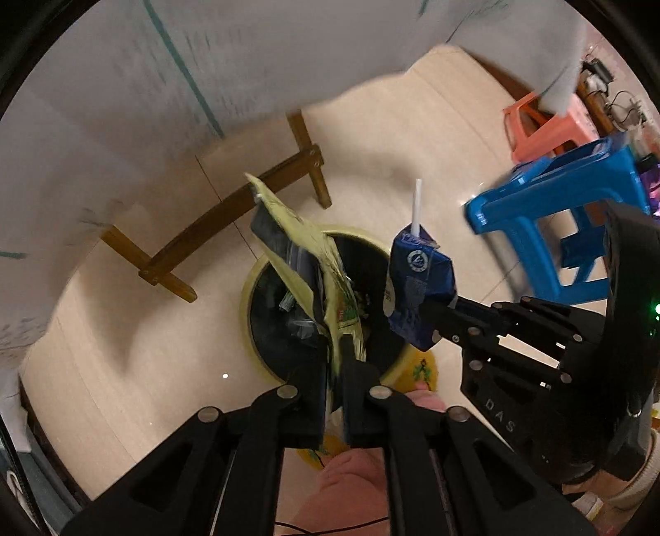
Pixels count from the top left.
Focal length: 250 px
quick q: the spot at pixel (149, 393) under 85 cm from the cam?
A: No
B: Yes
B
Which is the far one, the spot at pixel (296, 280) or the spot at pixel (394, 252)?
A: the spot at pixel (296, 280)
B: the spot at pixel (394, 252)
B
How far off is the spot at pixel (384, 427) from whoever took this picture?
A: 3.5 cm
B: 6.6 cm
B
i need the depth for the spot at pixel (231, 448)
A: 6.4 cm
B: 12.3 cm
A
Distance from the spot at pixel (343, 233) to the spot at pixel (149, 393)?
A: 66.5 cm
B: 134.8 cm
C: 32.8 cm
A
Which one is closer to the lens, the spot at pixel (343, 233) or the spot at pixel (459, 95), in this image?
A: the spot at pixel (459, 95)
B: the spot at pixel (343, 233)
B
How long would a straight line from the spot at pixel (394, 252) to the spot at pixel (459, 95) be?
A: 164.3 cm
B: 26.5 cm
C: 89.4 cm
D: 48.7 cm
C
